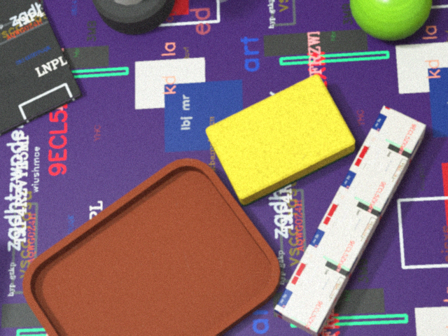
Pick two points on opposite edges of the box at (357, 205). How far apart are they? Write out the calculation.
Actual size ≈ 20.3 cm
Opposite edges: (294, 325), (405, 115)
Size in the image = √((405 - 294)² + (325 - 115)²) = 238 px
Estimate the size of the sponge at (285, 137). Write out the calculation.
Actual size ≈ 11.3 cm
Opposite edges: (223, 168), (339, 111)
Size in the image = √((339 - 223)² + (168 - 111)²) = 129 px
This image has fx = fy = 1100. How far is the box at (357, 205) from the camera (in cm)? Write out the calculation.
Distance = focal length · actual size / size in the image = 1100 · 20.3 / 238 = 93.8 cm
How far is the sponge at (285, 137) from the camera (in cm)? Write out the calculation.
Distance = focal length · actual size / size in the image = 1100 · 11.3 / 129 = 96.4 cm
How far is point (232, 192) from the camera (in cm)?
98.1
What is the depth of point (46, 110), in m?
1.019
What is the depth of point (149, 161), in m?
0.998
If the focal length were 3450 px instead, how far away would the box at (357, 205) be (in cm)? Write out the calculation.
Distance = focal length · actual size / size in the image = 3450 · 20.3 / 238 = 294.3 cm
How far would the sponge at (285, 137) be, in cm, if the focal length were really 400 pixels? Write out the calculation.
Distance = focal length · actual size / size in the image = 400 · 11.3 / 129 = 35.0 cm
